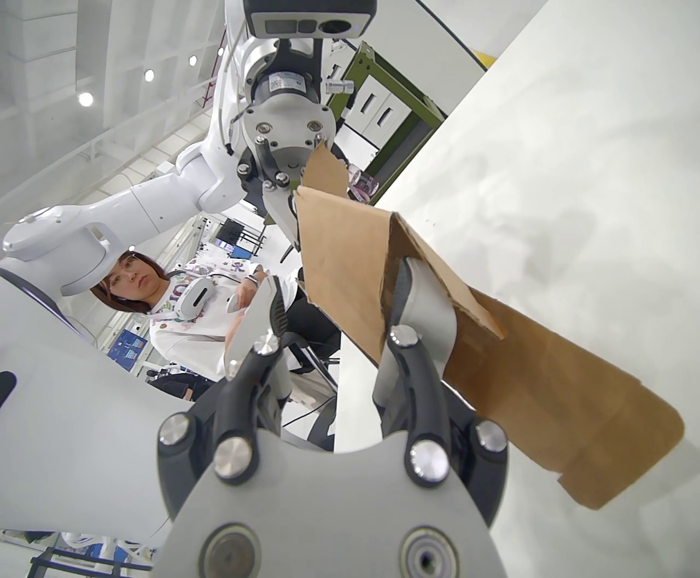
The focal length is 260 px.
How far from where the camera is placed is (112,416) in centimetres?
32.8

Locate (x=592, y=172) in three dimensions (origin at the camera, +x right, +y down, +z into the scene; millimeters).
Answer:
(209, -86, 206)

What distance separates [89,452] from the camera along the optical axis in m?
0.290

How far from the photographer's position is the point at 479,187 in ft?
1.052

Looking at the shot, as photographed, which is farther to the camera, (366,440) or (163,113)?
(163,113)

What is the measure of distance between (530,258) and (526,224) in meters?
0.037

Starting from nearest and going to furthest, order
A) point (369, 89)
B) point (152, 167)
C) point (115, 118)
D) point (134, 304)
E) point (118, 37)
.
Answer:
point (134, 304)
point (369, 89)
point (118, 37)
point (115, 118)
point (152, 167)

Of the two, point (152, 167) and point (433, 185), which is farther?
point (152, 167)

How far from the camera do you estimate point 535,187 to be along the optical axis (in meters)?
0.251

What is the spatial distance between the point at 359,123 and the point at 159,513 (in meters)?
1.708

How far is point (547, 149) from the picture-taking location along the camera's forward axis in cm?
25.3

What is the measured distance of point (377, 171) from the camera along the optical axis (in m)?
1.201

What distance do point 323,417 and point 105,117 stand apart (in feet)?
19.168

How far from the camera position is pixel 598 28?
23.6cm

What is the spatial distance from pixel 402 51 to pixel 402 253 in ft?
4.755

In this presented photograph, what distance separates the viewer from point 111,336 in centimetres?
411.3

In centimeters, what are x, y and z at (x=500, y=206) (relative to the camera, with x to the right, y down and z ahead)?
(17.0, -7.6, 28.3)

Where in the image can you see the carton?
(547,383)
